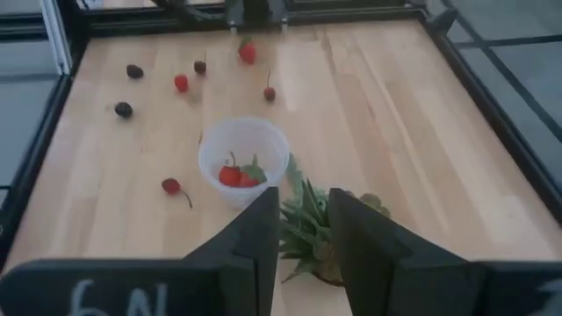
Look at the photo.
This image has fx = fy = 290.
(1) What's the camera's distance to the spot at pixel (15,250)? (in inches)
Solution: 13.6 in.
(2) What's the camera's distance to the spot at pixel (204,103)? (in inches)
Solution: 19.1 in.
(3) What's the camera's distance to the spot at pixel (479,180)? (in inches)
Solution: 16.4 in.
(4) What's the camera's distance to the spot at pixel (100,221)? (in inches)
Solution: 14.5 in.
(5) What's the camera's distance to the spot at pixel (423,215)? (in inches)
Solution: 15.1 in.
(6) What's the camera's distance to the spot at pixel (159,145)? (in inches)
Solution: 17.2 in.
